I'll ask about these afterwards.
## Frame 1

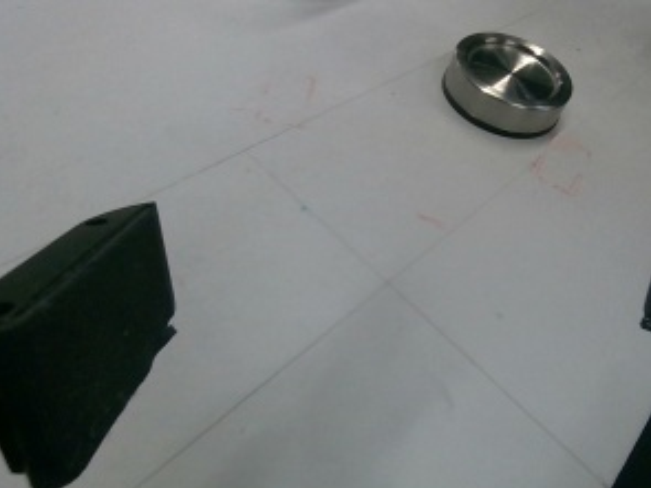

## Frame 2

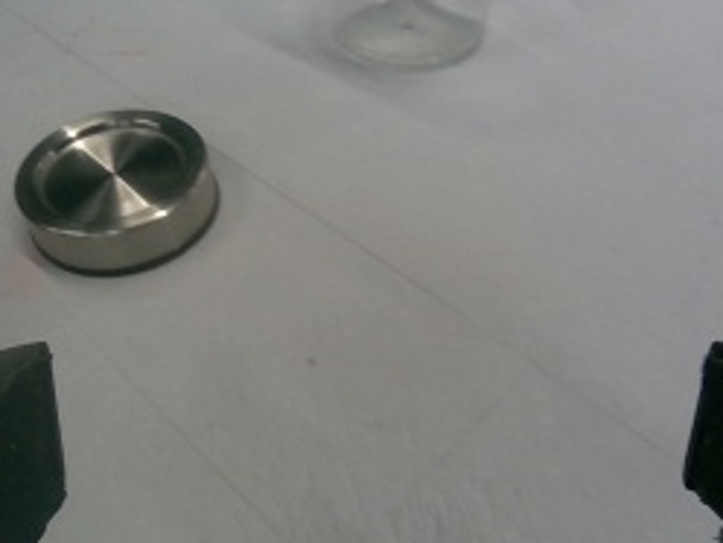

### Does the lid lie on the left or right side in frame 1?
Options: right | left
right

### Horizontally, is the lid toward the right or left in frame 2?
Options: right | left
left

